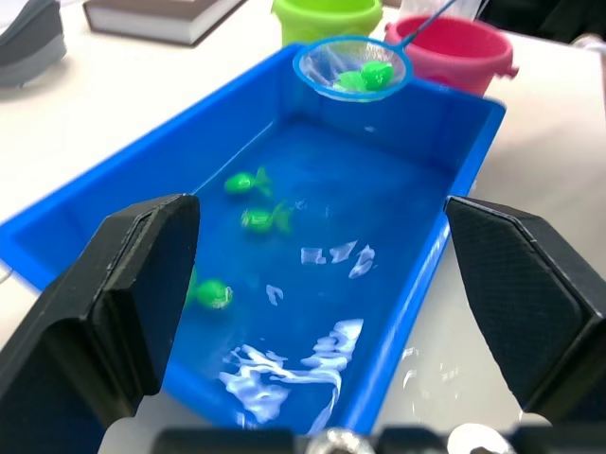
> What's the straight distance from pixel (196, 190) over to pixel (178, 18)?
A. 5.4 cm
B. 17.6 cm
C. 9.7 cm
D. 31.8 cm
D. 31.8 cm
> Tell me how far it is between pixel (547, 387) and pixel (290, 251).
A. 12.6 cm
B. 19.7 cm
B. 19.7 cm
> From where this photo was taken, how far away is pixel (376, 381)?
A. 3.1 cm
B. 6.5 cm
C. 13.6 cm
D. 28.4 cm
C. 13.6 cm
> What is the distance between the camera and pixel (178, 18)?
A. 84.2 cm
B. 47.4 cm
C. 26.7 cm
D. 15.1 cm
B. 47.4 cm
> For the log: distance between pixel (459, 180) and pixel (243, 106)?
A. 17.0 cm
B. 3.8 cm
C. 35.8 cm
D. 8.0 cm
A. 17.0 cm
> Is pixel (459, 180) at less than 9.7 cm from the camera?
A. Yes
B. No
B. No
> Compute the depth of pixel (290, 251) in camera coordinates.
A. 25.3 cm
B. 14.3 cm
A. 25.3 cm
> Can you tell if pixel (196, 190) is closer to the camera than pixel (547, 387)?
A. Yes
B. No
B. No
